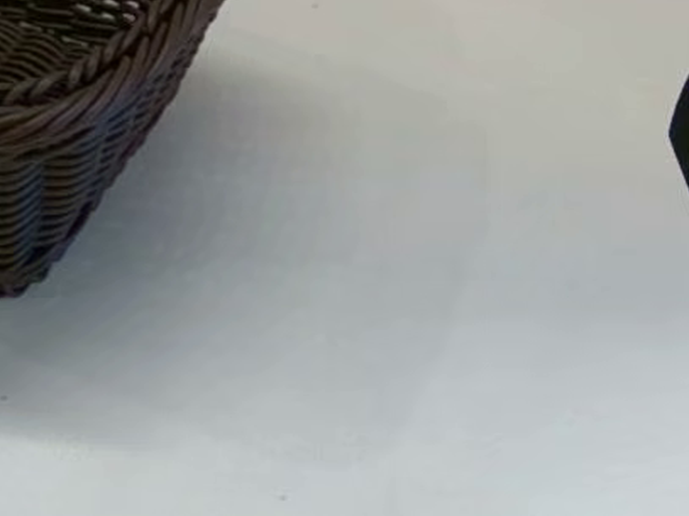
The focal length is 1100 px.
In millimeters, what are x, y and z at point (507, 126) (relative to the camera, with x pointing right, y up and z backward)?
(63, 54, -453)

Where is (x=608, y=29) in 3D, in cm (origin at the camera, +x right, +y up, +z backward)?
(11.9, 10.6, -52.4)

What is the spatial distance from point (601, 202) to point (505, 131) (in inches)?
1.91

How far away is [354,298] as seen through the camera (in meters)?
0.37

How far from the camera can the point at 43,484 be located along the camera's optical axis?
294 millimetres

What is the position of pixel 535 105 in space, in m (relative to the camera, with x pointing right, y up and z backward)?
(0.077, 0.064, -0.467)

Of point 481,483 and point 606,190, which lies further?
point 606,190

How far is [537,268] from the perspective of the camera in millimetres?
393

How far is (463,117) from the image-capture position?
1.484 ft

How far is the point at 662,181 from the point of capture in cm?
44.4

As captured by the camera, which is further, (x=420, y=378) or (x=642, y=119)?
(x=642, y=119)

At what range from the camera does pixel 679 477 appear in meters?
0.34

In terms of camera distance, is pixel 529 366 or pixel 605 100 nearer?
pixel 529 366

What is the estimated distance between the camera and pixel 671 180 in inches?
17.51

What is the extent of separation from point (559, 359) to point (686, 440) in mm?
42

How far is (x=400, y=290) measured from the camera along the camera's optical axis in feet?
1.23

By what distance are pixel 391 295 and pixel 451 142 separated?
0.09 meters

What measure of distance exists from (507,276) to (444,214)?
3.4 cm

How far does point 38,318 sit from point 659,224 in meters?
0.23

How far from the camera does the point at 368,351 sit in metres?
0.35

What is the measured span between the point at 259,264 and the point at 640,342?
0.408ft
